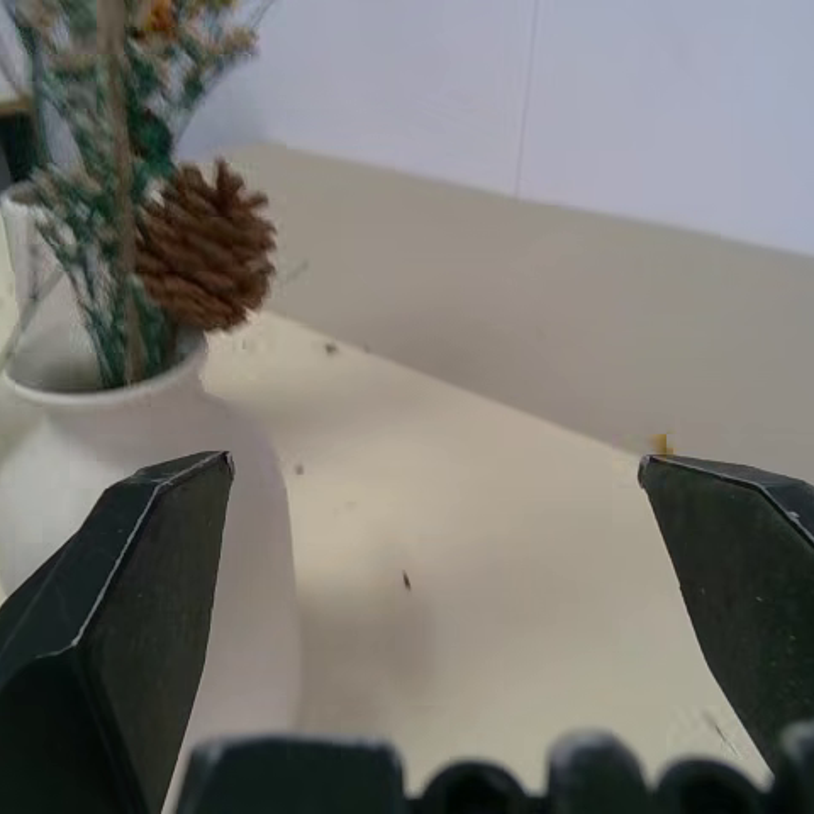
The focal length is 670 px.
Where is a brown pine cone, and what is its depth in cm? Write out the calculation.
Pixel: (200, 248)
Endpoints: (159, 303), (260, 192)
Apparent size = √((260 − 159)² + (303 − 192)²) = 150 px
True size ≈ 3.6 cm
Distance = focal length × true size ÷ apparent size = 670 × 3.6 ÷ 150 = 16.1 cm
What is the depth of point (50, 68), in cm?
13.9
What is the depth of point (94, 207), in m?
0.149
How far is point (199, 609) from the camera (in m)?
0.085
